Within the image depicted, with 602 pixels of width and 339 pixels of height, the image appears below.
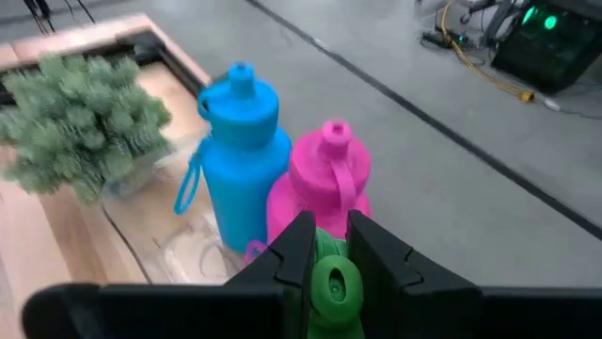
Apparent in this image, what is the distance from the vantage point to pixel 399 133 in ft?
5.716

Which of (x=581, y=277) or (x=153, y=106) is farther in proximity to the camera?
(x=581, y=277)

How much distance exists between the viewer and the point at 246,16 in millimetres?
2472

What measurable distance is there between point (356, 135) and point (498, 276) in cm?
92.8

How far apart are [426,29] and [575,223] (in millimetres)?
1855

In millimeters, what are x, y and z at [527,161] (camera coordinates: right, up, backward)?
(1262, 53, -1688)

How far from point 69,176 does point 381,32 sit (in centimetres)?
264.0

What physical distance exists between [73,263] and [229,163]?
0.714ft

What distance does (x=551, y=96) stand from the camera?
2113 mm

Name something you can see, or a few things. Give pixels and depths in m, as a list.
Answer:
- pink bottle (324, 184): 0.163 m
- cap (336, 282): 0.091 m

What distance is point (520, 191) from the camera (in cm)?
154.4

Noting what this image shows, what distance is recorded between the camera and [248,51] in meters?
2.154

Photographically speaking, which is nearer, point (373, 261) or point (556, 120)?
point (373, 261)

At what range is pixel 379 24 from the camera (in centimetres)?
257.6

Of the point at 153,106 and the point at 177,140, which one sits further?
the point at 177,140

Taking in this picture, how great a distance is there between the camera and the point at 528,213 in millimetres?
1463

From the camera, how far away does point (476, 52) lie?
7.905ft

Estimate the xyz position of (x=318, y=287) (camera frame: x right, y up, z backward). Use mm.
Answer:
(5, -33, -87)
